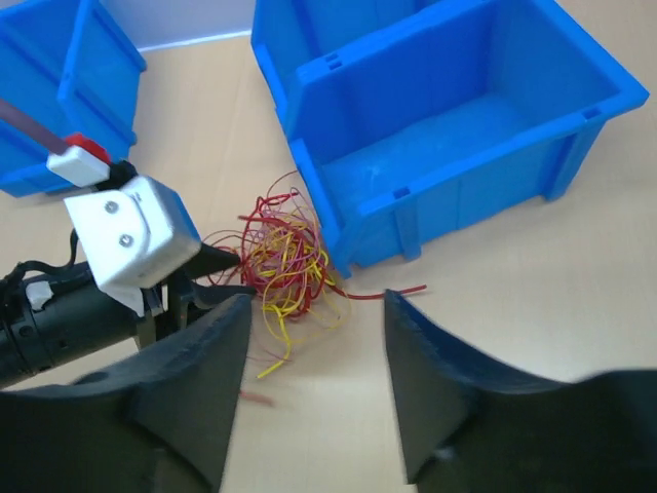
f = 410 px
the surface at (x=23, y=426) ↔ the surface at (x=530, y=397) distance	0.055 m.
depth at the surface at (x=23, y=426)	0.045 m.
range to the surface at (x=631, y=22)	0.416 m.
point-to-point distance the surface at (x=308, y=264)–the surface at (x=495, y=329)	0.164 m.
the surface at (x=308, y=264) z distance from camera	0.355 m.
